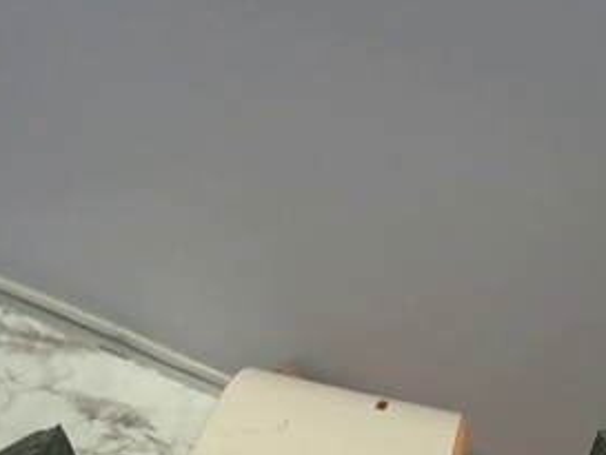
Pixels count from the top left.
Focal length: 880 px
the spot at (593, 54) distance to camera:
0.622m
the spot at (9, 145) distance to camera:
0.965m
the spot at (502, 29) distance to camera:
0.646m
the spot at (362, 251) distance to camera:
0.801m
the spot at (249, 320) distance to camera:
0.913m
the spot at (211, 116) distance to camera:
0.814m
